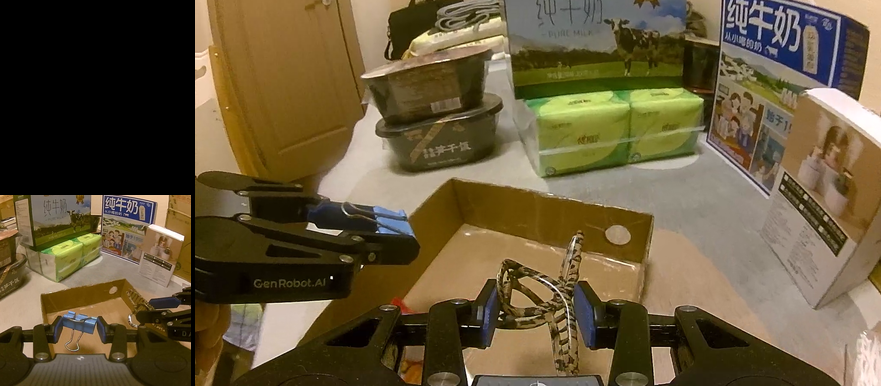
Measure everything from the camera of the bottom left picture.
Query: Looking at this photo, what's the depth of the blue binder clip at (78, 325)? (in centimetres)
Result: 14.4
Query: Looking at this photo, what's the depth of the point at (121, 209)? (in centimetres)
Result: 44.0
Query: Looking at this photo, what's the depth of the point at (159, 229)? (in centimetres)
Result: 36.7
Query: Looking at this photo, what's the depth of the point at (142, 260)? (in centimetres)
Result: 44.1
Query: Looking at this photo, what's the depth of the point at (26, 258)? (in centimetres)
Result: 35.0
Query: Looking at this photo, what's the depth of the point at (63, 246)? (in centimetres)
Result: 38.8
